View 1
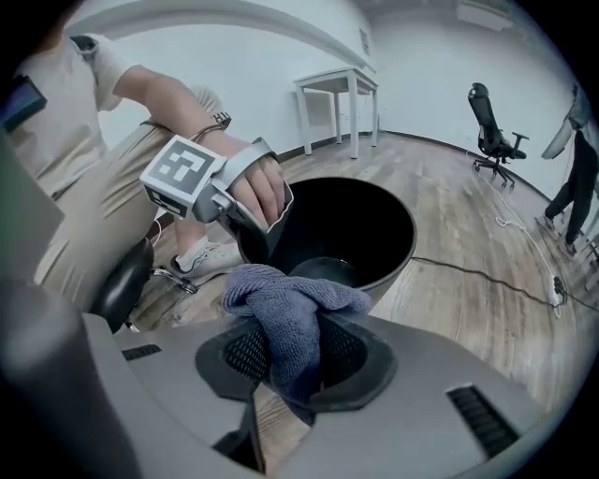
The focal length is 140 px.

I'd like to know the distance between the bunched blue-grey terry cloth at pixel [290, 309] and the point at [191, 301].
Around 19 inches.

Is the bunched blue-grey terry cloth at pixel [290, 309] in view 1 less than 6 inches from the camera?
Yes.

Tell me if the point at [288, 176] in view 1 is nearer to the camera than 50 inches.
Yes.

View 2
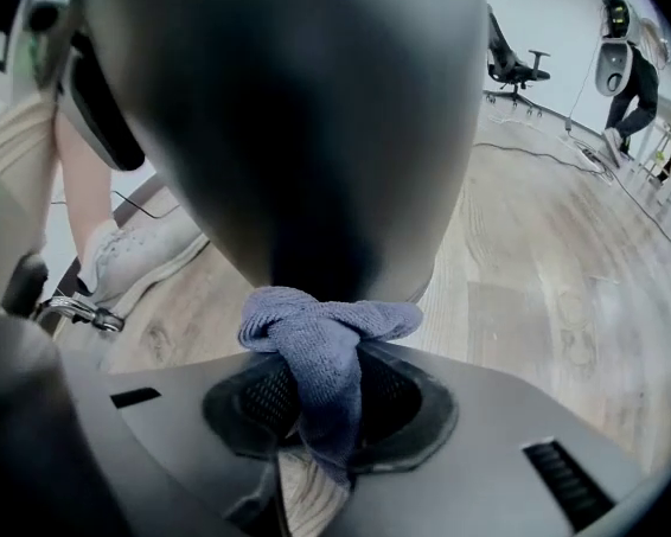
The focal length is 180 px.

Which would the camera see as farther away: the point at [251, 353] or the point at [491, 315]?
The point at [491, 315].

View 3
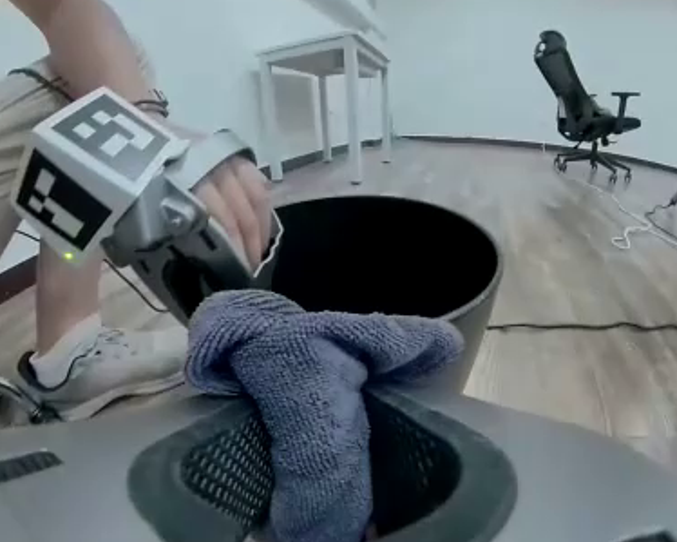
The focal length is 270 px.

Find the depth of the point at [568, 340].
Around 16 inches.

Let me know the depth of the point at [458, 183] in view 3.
Around 54 inches.

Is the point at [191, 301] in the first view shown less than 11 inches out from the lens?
No.

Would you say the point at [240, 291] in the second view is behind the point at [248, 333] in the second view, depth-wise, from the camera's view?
Yes.

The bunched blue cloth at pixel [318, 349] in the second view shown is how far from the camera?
Around 3 inches.

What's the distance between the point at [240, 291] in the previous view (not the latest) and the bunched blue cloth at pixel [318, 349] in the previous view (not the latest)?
Around 7 inches.

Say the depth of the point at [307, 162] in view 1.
Around 49 inches.

